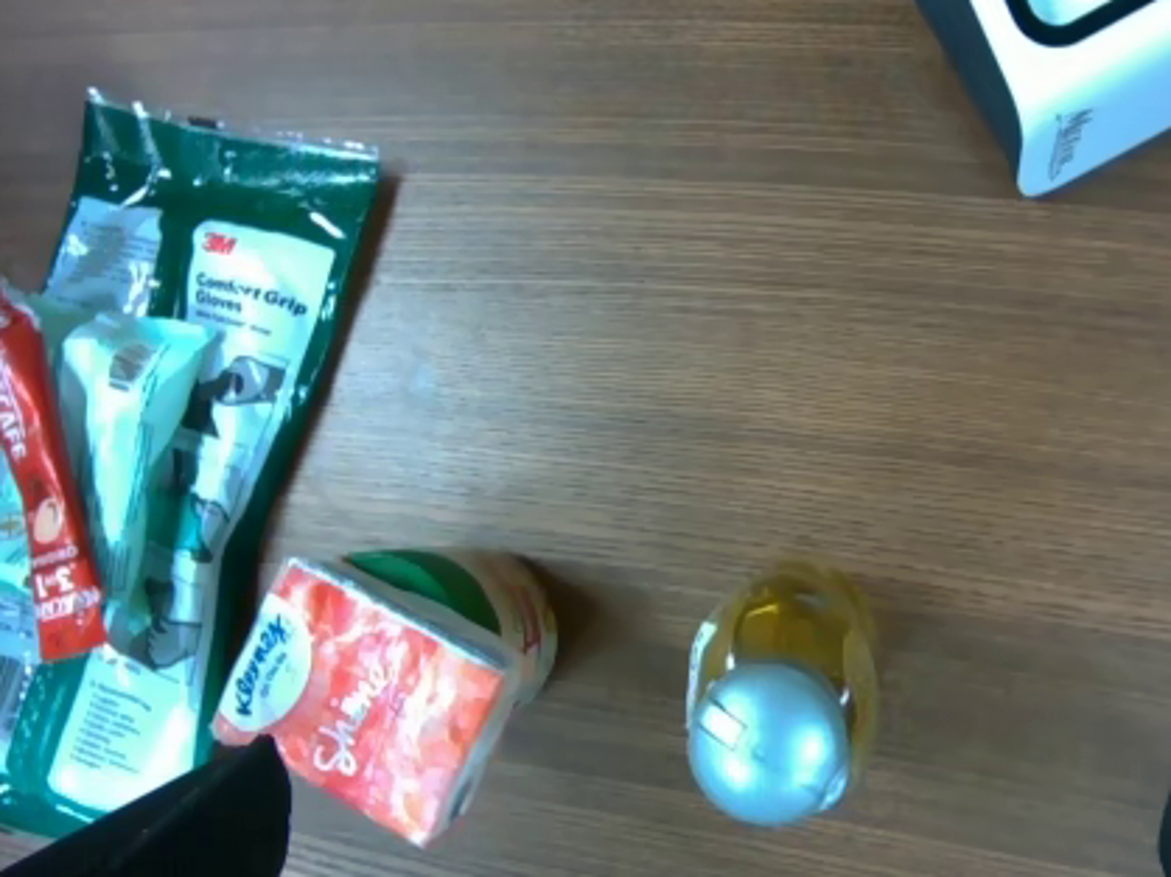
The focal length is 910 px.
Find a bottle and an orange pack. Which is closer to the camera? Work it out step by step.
Bottle: pixel (780, 701), depth ≈ 17.3 cm
Orange pack: pixel (376, 685), depth ≈ 24.1 cm
Comparison: 17.3 < 24.1
Answer: bottle
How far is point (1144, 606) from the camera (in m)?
0.319
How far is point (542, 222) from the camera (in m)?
0.363
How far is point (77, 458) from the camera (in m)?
0.341
